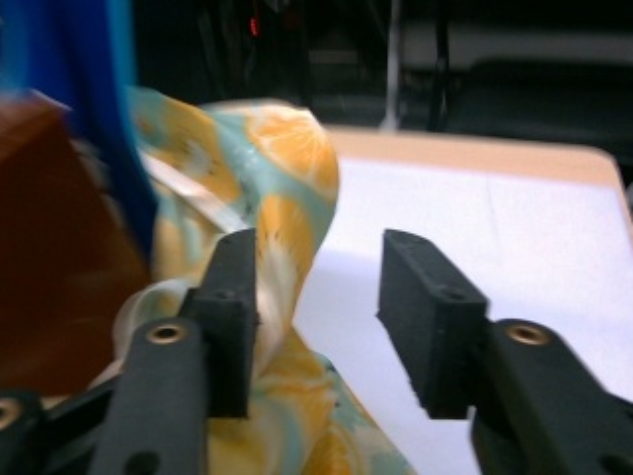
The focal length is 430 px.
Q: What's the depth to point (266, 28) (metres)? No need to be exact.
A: 1.89 m.
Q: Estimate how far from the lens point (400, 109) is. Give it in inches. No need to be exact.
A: That's 68 in.
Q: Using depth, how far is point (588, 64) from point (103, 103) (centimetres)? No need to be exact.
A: My estimate is 118 cm.
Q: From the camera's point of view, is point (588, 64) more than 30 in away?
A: Yep.
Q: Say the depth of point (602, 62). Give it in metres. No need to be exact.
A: Point (602, 62) sits about 1.02 m away.
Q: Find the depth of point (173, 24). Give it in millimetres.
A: Around 1443 mm.
